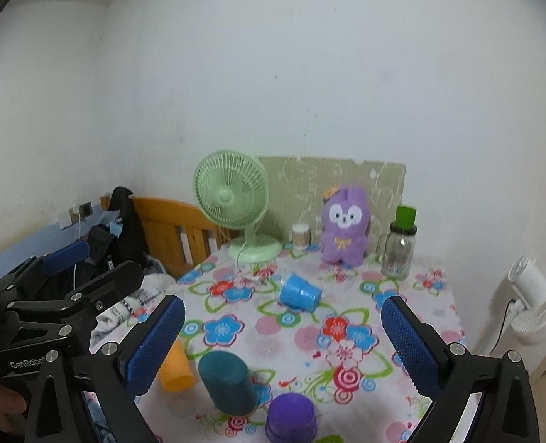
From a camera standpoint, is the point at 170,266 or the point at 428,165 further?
the point at 170,266

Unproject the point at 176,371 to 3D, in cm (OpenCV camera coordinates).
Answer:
(-14.5, 22.0, 27.9)

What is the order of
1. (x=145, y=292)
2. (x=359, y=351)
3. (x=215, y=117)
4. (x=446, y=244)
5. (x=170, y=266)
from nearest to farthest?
(x=359, y=351)
(x=446, y=244)
(x=145, y=292)
(x=215, y=117)
(x=170, y=266)

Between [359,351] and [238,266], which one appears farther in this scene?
[238,266]

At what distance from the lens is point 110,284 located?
10.7 centimetres

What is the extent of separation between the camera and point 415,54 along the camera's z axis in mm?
449

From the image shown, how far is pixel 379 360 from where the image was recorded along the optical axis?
326 mm

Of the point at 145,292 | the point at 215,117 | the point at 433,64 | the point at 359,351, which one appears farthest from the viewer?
the point at 215,117

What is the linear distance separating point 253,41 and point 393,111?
491 millimetres

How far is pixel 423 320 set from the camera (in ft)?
1.297

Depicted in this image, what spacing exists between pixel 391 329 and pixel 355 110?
25.13 inches

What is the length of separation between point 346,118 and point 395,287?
0.475 meters

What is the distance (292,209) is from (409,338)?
0.698 metres

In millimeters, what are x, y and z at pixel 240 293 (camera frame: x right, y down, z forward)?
(-79, 172, 545)

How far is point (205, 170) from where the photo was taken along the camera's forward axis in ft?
1.936

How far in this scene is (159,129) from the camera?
871mm

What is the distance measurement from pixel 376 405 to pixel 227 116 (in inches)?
33.67

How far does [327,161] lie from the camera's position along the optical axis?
0.673m

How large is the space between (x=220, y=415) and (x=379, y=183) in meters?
0.666

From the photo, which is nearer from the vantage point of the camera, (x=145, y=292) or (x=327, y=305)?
(x=327, y=305)

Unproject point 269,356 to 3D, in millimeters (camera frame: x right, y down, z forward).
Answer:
(-8, 235, 365)

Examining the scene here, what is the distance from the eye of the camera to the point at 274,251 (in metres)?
0.723

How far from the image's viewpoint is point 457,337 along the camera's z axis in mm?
327
